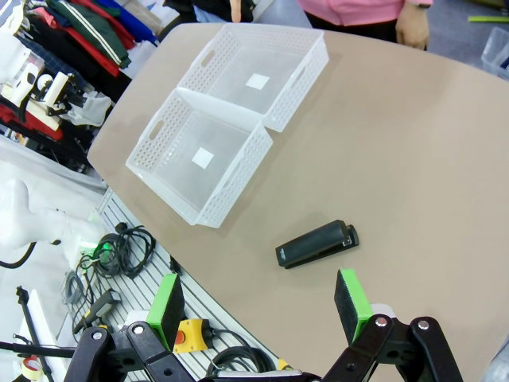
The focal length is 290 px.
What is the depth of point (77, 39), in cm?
130.7
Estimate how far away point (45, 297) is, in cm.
177.1
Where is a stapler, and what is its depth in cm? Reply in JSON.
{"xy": [316, 244], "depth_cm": 38.3}
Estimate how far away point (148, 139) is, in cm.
63.5
